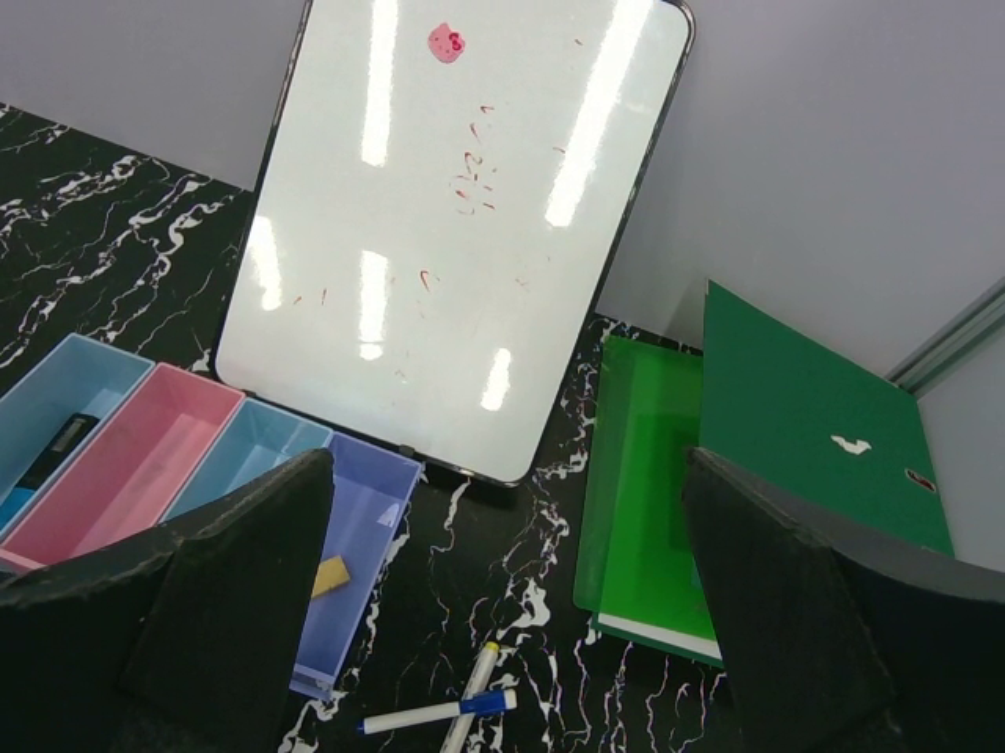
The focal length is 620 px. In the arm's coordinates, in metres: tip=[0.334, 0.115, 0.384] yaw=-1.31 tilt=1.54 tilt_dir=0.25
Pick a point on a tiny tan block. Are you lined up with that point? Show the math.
Tiny tan block: at (332, 576)
Going straight down, the gripper lands at: (399, 726)
Offset right in the image ~ -0.061 m
Offset up in the image ~ 0.099 m
Image right, in the arm's axes = (cos(yaw), sin(yaw)) = (cos(-1.31), sin(-1.31)) = (0.258, -0.966)
Image up, in the arm's axes = (-sin(yaw), cos(yaw)) = (0.966, 0.258)
Move = offset right * image right + offset up * image up = -0.061 * (0.258, -0.966) + 0.099 * (0.966, 0.258) = (0.080, 0.084) m
Target = tip + move = (0.334, 0.115) + (0.080, 0.084) = (0.414, 0.199) m
Distance to move = sqrt(0.080**2 + 0.084**2) = 0.116 m
Lined up (within 0.02 m)? 0.116 >= 0.02, so no
